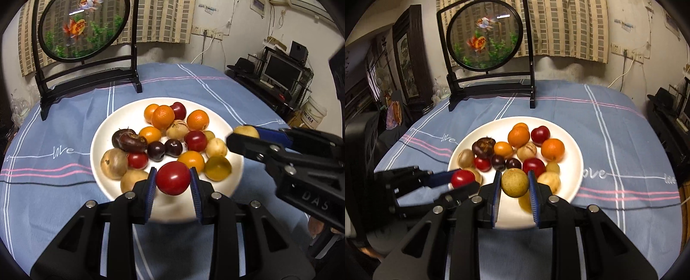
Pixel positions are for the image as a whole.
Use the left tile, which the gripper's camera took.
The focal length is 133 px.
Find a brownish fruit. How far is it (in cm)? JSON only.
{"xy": [114, 160], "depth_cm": 15.8}
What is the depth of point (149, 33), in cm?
74.5
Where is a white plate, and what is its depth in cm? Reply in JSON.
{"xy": [101, 138], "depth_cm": 20.5}
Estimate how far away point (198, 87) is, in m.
0.41
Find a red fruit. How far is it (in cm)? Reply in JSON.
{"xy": [173, 178], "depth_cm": 10.2}
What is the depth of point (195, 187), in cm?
9.1
